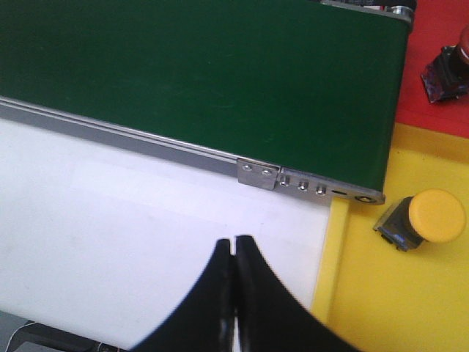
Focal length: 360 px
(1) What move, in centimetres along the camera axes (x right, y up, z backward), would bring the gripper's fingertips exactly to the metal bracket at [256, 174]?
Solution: 1.7, 2.7, -17.8
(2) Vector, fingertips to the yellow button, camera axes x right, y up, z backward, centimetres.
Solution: 13.9, -0.2, -13.6
